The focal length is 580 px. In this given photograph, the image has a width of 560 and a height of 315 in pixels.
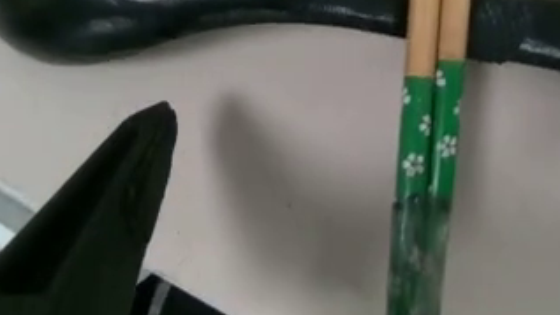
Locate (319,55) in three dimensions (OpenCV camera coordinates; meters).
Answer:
(0.010, -0.025, 0.142)

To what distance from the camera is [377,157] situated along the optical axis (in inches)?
5.61

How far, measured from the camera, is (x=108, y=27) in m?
0.128

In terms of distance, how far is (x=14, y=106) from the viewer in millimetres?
159

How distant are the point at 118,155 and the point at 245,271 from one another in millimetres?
60

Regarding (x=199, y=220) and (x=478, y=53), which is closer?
(x=478, y=53)

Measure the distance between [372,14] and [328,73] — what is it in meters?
0.026

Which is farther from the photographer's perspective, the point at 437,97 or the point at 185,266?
the point at 185,266

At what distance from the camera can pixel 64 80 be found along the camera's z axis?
156 millimetres

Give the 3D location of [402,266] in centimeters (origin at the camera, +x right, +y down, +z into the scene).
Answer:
(2.5, 2.3, 11.8)

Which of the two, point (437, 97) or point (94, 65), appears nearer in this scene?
point (437, 97)

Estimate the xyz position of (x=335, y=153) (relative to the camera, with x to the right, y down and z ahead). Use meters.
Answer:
(0.014, -0.001, 0.144)

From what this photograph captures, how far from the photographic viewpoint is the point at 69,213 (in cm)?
9.3

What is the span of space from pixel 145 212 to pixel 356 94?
0.060 metres

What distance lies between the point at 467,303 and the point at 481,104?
51 mm

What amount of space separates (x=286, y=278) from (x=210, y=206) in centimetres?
2.7

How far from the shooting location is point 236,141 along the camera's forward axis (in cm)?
14.9

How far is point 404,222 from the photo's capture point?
0.118 meters

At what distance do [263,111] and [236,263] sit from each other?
4.0cm

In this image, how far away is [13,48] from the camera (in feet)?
0.513

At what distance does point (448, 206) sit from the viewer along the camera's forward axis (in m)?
0.117
